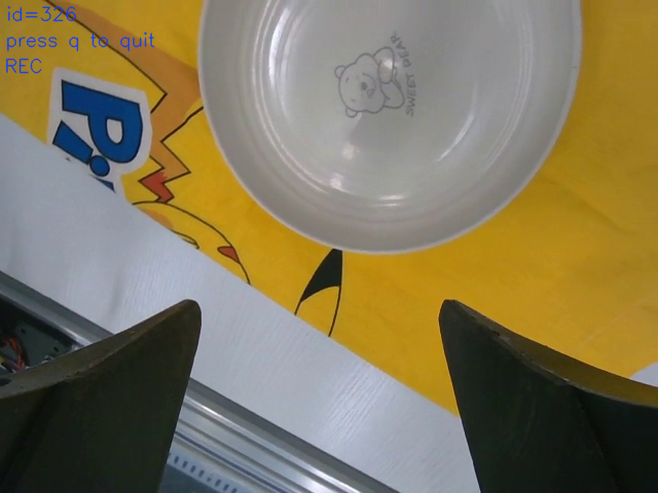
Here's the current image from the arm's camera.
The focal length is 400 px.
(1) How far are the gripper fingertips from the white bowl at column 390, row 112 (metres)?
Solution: 0.140
